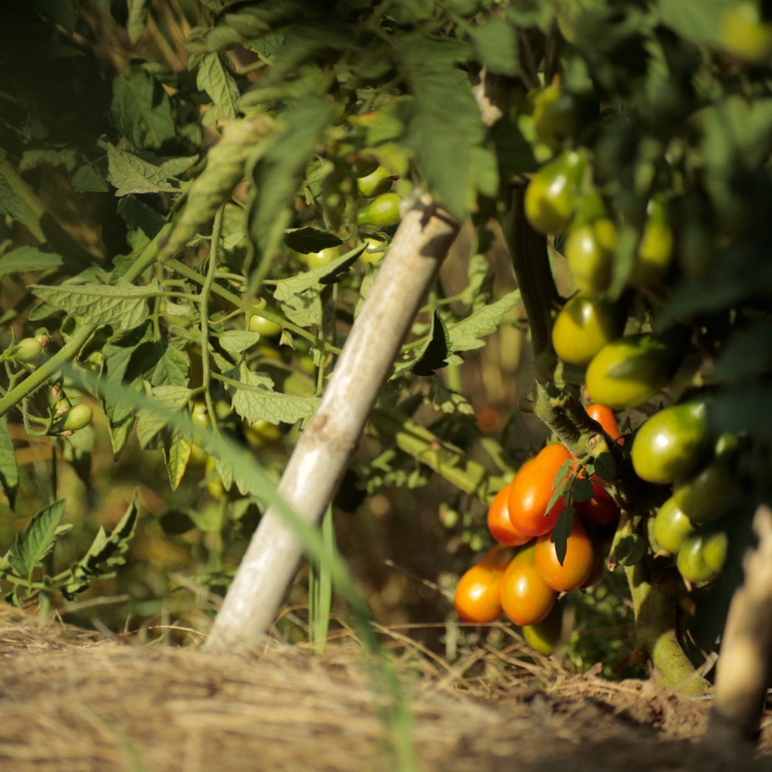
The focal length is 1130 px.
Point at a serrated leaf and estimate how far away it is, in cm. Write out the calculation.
Position in the image: (285, 170)
Edge pixels: (257, 248), (314, 96)
Span in the image = √((314 − 257)² + (248 − 96)²) = 162 px
Physical span ≈ 7.5 cm
Depth = focal length × physical span / span in the image = 1130 × 7.5 / 162 = 52.3 cm
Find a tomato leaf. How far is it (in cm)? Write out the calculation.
Position in the image: (562, 533)
Edge pixels: (557, 561), (569, 506)
Span in the image = √((569 − 557)² + (561 − 506)²) = 56 px
Physical span ≈ 3.3 cm
Depth = focal length × physical span / span in the image = 1130 × 3.3 / 56 = 66.6 cm
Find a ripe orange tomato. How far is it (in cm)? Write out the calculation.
Position in the image: (536, 492)
Edge pixels: (525, 534), (551, 443)
Span in the image = √((551 − 525)² + (534 − 443)²) = 95 px
Physical span ≈ 5.9 cm
Depth = focal length × physical span / span in the image = 1130 × 5.9 / 95 = 70.2 cm
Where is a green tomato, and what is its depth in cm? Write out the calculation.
Position in the image: (630, 370)
Edge pixels: (587, 393), (674, 347)
Span in the image = √((674 − 587)² + (393 − 347)²) = 98 px
Physical span ≈ 4.8 cm
Depth = focal length × physical span / span in the image = 1130 × 4.8 / 98 = 55.3 cm
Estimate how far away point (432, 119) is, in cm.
51.5
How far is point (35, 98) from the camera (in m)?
0.824
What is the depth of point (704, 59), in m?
0.520
